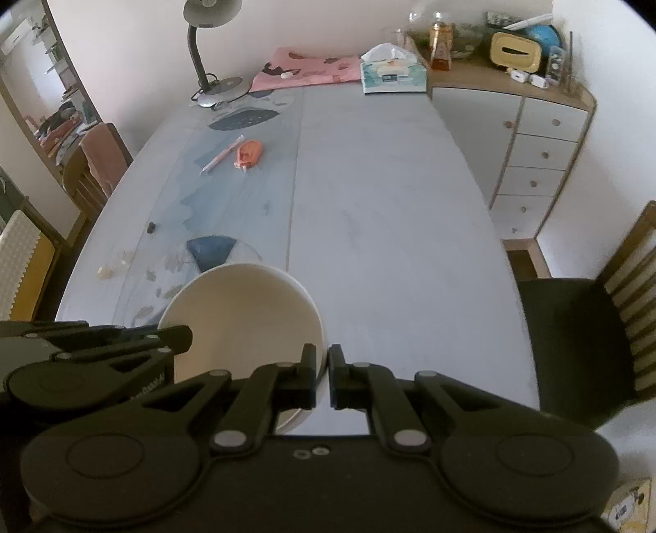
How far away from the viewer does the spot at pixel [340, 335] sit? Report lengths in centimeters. It's about 35.8cm away.
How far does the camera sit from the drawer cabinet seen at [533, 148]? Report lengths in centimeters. The drawer cabinet seen at [533, 148] sits about 76.6cm away.
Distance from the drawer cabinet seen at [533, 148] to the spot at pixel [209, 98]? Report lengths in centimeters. I get 105.7cm.
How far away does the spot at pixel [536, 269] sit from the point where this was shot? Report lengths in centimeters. It's about 116.3cm away.
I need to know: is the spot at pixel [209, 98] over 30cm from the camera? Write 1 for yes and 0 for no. 1
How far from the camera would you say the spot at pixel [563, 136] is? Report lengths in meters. Close to 0.697m.
